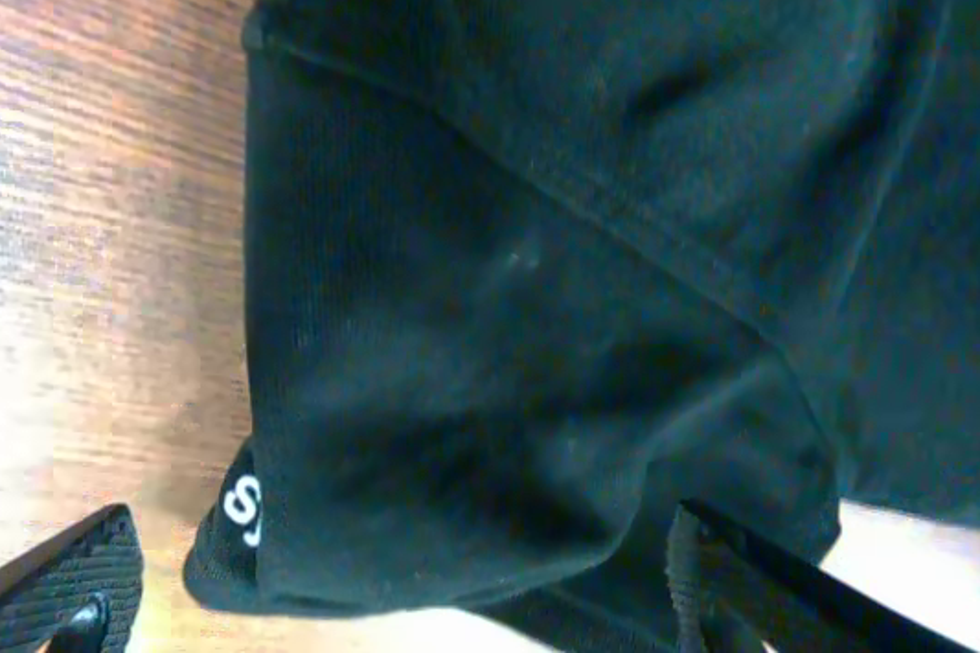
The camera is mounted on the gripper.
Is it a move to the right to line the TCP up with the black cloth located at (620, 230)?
Yes.
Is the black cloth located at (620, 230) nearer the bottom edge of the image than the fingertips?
No.
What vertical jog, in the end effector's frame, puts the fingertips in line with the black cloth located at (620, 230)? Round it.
4 cm up.
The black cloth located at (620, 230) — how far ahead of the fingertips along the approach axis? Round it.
Approximately 5 cm.
